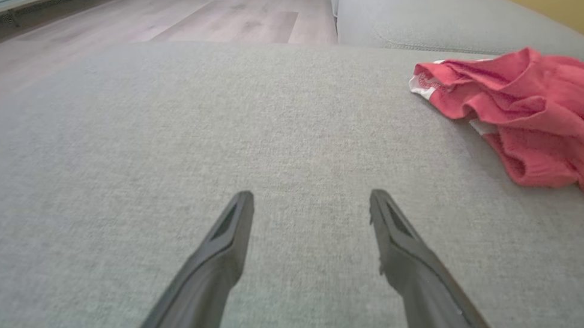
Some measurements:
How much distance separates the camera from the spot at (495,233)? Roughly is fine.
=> Roughly 152 mm.
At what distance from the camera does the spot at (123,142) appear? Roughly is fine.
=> The camera is 215 mm from the spot at (123,142).
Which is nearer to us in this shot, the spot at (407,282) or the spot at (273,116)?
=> The spot at (407,282), it seems.
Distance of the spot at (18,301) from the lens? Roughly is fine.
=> Looks like 134 mm.
